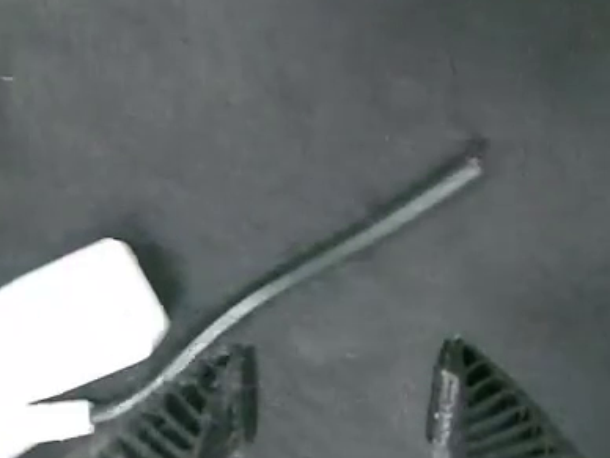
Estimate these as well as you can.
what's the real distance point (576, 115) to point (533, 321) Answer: 52 millimeters
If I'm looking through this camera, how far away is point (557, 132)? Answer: 170 millimeters
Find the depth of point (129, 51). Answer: 179 millimeters
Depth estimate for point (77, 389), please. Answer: 203 millimeters
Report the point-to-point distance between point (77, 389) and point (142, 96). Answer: 85 millimeters
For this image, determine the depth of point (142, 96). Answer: 181 millimeters
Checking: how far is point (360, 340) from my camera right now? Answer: 188 millimeters
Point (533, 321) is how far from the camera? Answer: 181 millimeters
